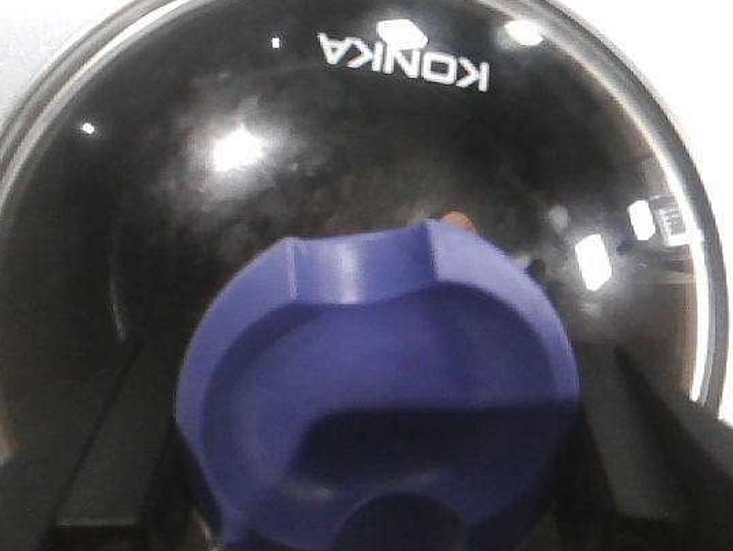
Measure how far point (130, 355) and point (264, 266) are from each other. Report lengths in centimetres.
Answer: roughly 2.7cm
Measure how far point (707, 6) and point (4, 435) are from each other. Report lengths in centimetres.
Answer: roughly 25.7cm
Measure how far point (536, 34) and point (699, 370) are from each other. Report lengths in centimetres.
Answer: roughly 8.5cm
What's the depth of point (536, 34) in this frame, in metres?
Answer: About 0.144m from the camera.
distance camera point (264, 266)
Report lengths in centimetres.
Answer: About 8.7cm from the camera.
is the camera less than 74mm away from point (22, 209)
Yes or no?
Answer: No
